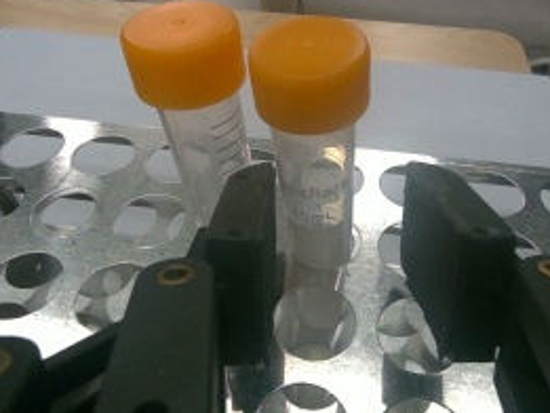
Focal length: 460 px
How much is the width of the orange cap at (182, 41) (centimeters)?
About 2 cm.
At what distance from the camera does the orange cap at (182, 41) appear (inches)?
About 3 in.
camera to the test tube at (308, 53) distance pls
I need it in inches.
About 3 in.
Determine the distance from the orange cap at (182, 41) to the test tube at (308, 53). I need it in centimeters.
About 2 cm.
